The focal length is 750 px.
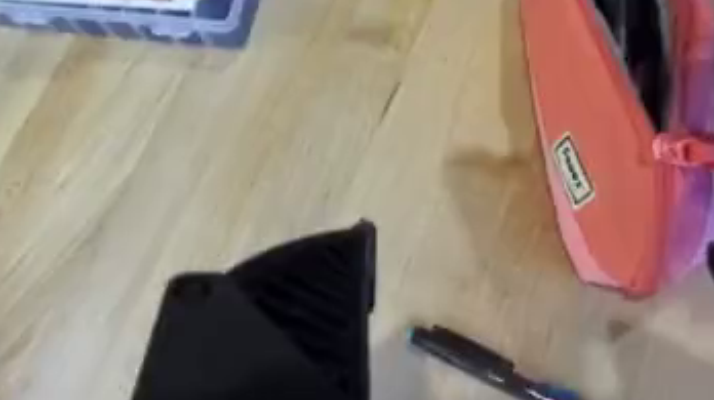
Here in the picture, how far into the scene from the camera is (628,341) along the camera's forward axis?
1.269 ft

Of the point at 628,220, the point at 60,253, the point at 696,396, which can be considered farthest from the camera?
the point at 60,253

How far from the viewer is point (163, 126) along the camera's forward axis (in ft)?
1.581

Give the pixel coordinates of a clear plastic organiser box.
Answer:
(230, 5)

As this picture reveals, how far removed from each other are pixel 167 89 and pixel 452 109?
187 mm

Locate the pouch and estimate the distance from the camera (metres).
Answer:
(608, 120), 0.344 metres

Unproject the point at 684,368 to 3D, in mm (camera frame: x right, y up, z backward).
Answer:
(167, -86, -377)

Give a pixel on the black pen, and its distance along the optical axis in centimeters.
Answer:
[524, 386], 38.2 centimeters

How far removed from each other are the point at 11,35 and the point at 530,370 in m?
0.415

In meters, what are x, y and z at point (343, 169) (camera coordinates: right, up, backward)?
(-0.008, 0.019, -0.449)

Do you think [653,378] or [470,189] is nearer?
[653,378]

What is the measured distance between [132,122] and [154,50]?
0.054 m

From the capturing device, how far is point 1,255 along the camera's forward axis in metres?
0.469

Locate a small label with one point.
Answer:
(567,171)

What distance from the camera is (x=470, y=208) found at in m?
0.427

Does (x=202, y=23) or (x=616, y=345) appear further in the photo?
(x=202, y=23)

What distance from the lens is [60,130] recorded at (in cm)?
49.4

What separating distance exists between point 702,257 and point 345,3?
0.268 meters

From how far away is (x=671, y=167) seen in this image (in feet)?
1.050

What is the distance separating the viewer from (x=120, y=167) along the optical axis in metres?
0.476

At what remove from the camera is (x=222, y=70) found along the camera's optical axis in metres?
0.489
